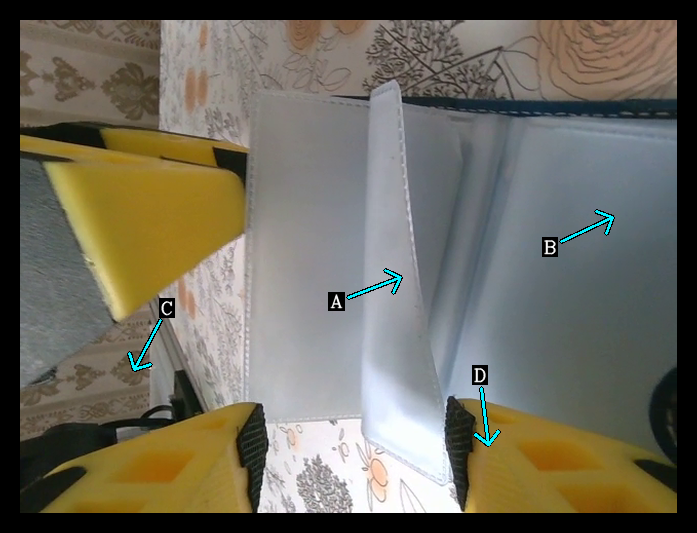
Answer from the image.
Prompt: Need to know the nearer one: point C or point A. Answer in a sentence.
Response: Pretty sure it's point A.

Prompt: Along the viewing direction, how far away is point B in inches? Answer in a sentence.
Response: It's roughly 3.4 inches from the lens.

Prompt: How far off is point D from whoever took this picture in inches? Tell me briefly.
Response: 2.7 inches from the camera.

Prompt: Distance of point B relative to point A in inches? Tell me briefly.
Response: Best guess: 1.9 inches.

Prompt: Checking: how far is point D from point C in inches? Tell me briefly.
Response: 28.0 inches or so.

